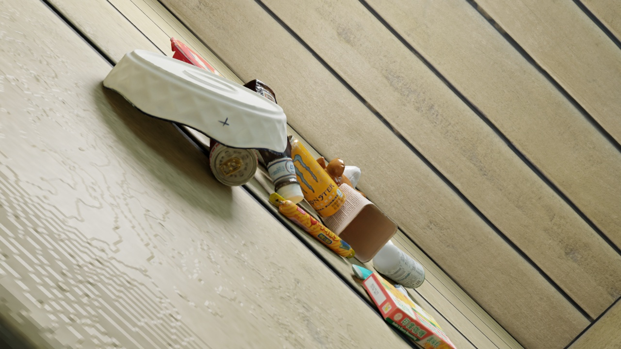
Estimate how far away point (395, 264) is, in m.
0.85
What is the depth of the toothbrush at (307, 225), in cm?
65.8
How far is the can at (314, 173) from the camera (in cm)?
75.6
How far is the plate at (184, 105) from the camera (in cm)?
49.4
